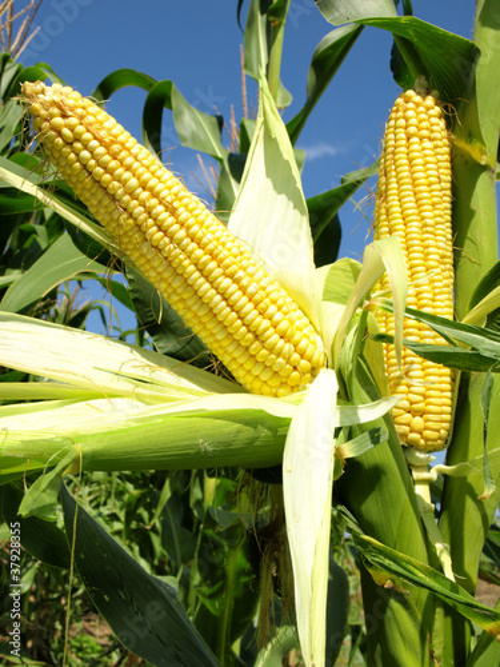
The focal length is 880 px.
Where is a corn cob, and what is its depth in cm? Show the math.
Pixel: (423, 255)
Edge pixels: (418, 82), (423, 450)
Size in pixels = sqrt((423 - 418)^2 + (450 - 82)^2) = 368 px
Physical size ≈ 19.5 cm
Depth = focal length * physical size / size in pixels = 880 * 19.5 / 368 = 46.6 cm
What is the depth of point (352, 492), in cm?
43.8
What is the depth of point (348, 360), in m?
0.43
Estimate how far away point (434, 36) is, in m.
0.47
